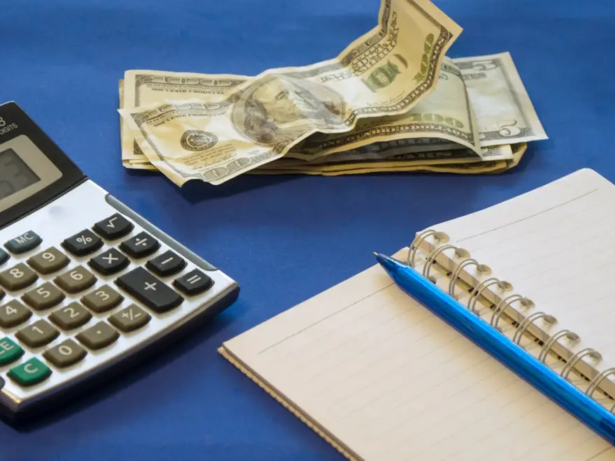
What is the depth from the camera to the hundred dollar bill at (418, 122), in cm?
100.7
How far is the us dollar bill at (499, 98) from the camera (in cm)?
106.4
